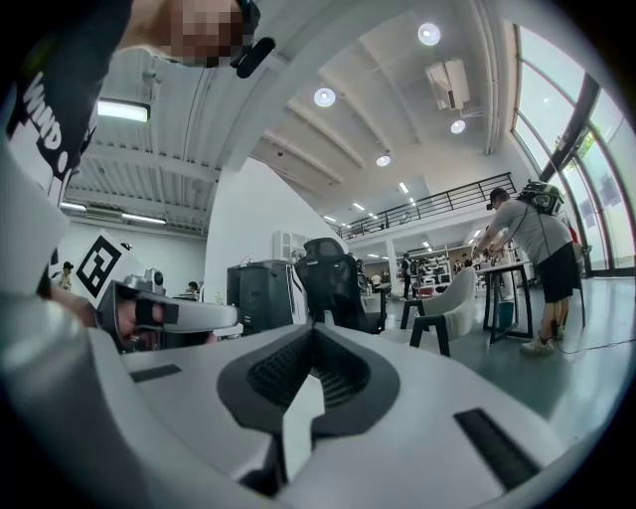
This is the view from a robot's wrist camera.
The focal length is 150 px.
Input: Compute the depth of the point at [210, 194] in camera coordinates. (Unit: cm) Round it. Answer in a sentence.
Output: From the lens, the point at [210, 194] is about 256 centimetres away.
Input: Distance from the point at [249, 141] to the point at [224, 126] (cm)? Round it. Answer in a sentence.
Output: The actual distance between the point at [224, 126] and the point at [249, 141] is close to 45 centimetres.
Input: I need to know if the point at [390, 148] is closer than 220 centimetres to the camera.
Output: no
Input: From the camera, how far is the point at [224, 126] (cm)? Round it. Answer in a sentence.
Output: From the lens, the point at [224, 126] is about 131 centimetres away.
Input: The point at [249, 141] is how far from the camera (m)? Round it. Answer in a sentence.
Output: From where the picture was taken, the point at [249, 141] is about 1.37 metres away.
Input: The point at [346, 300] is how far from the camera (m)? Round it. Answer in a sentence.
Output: The estimated depth of the point at [346, 300] from the camera is 0.95 metres.
